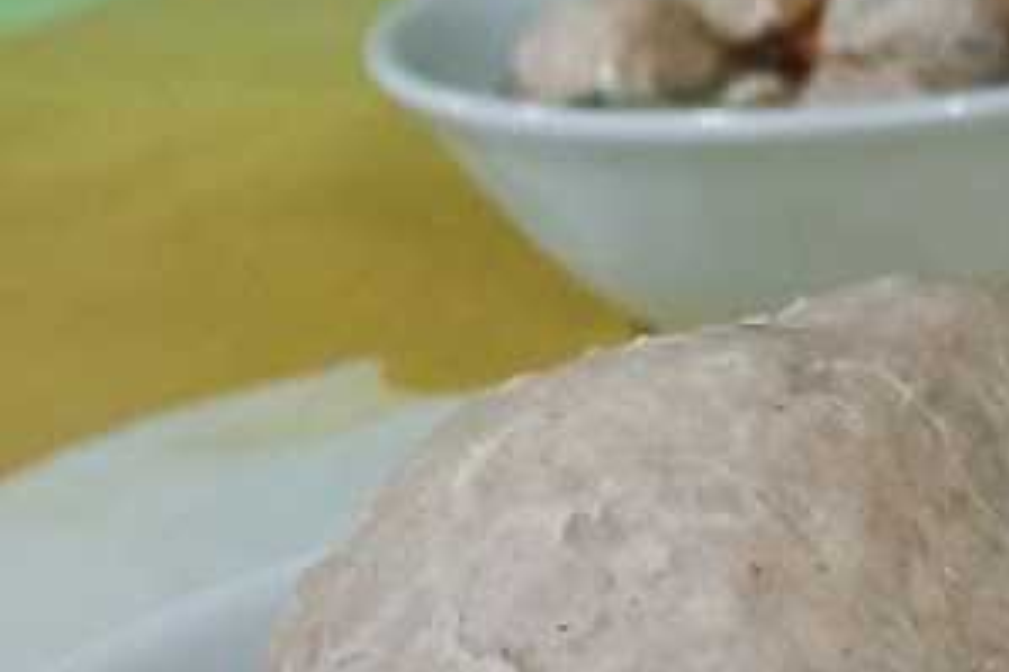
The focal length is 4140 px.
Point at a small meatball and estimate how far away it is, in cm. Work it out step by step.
Position in the image: (619, 52)
Edge pixels: (511, 59), (720, 48)
Size in the image = √((720 − 511)² + (59 − 48)²) = 209 px
Real size ≈ 3.7 cm
Distance = focal length × real size ÷ size in the image = 4140 × 3.7 ÷ 209 = 73.3 cm
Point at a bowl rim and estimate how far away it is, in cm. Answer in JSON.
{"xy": [875, 113], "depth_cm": 63.7}
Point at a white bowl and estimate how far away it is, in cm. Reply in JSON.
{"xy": [899, 150], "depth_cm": 64.0}
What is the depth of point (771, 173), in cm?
64.5
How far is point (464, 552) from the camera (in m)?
0.463
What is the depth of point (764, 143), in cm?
63.7
